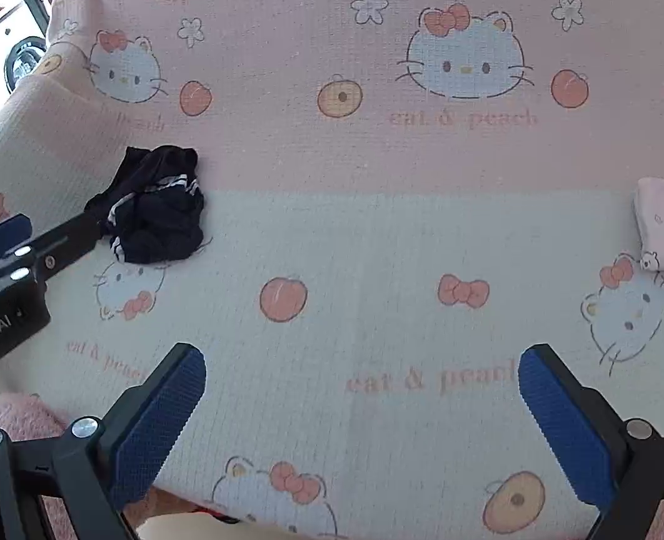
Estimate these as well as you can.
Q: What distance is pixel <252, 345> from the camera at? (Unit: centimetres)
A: Approx. 42.0 cm
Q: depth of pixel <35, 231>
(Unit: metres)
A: Approx. 0.486 m
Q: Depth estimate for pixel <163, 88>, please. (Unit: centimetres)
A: Approx. 61.6 cm
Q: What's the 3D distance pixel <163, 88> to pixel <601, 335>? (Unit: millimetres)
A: Approx. 785 mm
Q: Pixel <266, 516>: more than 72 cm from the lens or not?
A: Nope
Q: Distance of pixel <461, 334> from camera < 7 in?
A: Nope
